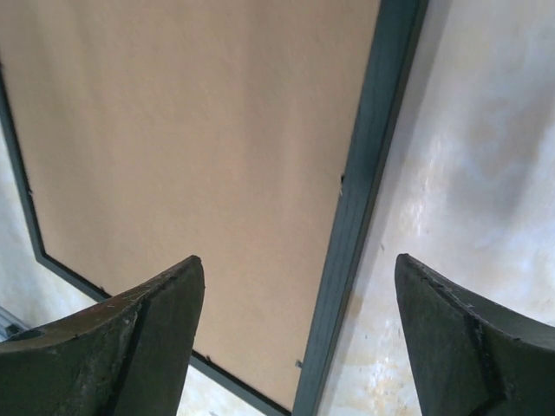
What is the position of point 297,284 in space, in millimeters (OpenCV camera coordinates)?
(13, 49, 240)

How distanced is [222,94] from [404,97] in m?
0.105

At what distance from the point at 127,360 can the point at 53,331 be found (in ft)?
0.056

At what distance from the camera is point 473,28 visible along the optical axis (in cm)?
13.9

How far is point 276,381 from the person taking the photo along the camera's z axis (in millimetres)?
290

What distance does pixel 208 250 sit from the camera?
27.7 centimetres

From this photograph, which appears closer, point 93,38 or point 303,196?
point 303,196

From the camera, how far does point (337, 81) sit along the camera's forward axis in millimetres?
176

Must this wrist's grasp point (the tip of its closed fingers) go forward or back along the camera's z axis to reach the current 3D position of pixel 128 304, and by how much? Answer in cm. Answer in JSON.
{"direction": "back", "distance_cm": 5.4}

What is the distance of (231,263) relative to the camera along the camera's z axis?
26.9 centimetres

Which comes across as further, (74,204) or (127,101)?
(74,204)

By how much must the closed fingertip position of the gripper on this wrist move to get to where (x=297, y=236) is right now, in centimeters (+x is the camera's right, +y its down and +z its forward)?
(0.4, -0.5, 7.6)

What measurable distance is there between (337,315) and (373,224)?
2.52 inches

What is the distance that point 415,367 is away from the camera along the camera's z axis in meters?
0.119

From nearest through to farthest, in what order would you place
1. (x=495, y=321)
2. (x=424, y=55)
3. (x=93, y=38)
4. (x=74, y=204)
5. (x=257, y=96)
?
(x=495, y=321) < (x=424, y=55) < (x=257, y=96) < (x=93, y=38) < (x=74, y=204)

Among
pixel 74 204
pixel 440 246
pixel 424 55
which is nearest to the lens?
pixel 424 55

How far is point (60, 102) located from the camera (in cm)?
30.9

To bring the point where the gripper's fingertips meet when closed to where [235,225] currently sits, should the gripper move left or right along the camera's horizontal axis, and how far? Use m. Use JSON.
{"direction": "left", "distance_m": 0.036}

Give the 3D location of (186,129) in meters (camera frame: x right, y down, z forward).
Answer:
(-0.057, -0.050, 0.243)

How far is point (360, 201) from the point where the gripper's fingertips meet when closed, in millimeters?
55

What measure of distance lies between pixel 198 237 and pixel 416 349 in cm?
19.2

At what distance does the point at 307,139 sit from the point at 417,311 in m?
0.110

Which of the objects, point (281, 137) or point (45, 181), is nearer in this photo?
point (281, 137)

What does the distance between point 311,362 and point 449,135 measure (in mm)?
171

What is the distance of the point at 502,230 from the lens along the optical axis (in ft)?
0.522

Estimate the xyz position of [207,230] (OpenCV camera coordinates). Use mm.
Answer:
(-49, 16, 269)

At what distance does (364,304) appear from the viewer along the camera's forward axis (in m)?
0.217
